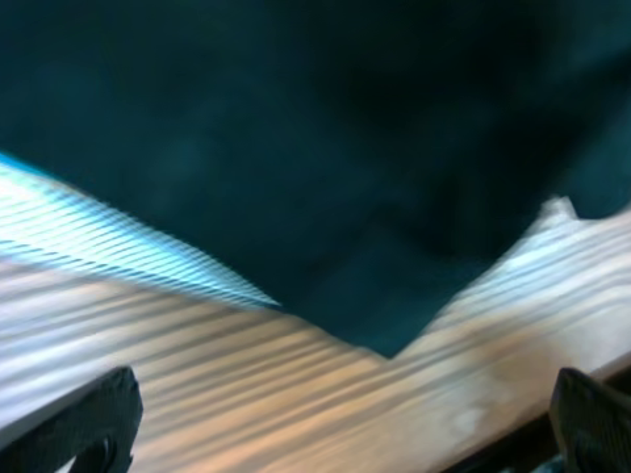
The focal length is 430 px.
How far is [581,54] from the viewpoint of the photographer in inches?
6.30

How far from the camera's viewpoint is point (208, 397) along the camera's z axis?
16.5cm

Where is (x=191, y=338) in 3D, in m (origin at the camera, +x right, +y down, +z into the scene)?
(-0.042, 0.035, 0.150)

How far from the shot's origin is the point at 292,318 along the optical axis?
16.4 centimetres

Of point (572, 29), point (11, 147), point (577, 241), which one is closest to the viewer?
point (11, 147)

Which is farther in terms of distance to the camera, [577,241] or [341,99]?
[577,241]

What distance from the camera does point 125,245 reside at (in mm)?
127

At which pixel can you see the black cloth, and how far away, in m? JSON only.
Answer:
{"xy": [321, 157], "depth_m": 0.138}

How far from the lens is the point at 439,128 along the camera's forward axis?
0.494 feet

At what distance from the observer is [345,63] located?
12.7 cm

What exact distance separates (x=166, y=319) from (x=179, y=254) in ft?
0.080

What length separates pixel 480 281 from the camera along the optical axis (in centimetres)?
19.9

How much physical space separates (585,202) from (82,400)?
221 millimetres

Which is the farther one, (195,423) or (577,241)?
(577,241)

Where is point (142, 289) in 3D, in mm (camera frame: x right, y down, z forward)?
(-53, 16, 135)

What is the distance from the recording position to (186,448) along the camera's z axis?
6.78 inches

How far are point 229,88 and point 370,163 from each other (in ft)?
0.173

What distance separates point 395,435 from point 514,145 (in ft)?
0.534
